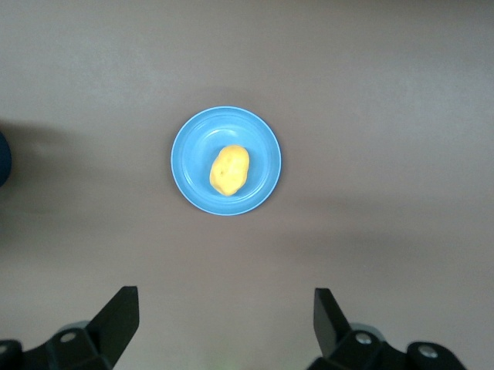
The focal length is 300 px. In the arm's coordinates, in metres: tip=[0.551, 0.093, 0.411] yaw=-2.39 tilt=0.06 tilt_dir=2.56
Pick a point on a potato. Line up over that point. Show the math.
Potato: at (228, 169)
Going straight down, the gripper lands at: (237, 184)
Error right in the image ≈ -0.015 m
Error up in the image ≈ 0.025 m
Image right, in the arm's axes = (cos(yaw), sin(yaw)) = (cos(-2.39), sin(-2.39)) = (-0.731, -0.683)
Image up, in the arm's axes = (-sin(yaw), cos(yaw)) = (0.683, -0.731)
Move = error right × image right + error up × image up = -0.015 × (-0.731, -0.683) + 0.025 × (0.683, -0.731) = (0.028, -0.008) m
Goal = tip + move = (0.551, 0.093) + (0.028, -0.008) = (0.579, 0.085) m
Distance to move = √(0.028² + (-0.008)²) = 0.029 m
Already lined up (within 0.02 m)? 0.029 ≥ 0.02, so no
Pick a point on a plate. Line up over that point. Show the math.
Plate: at (190, 159)
Going straight down, the gripper lands at: (237, 184)
Error right in the image ≈ -0.088 m
Error up in the image ≈ 0.041 m
Image right, in the arm's axes = (cos(yaw), sin(yaw)) = (cos(-2.39), sin(-2.39)) = (-0.731, -0.683)
Image up, in the arm's axes = (-sin(yaw), cos(yaw)) = (0.683, -0.731)
Move = error right × image right + error up × image up = -0.088 × (-0.731, -0.683) + 0.041 × (0.683, -0.731) = (0.092, 0.030) m
Goal = tip + move = (0.551, 0.093) + (0.092, 0.030) = (0.643, 0.123) m
Distance to move = √(0.092² + 0.030²) = 0.097 m
Already lined up (within 0.02 m)? 0.097 ≥ 0.02, so no
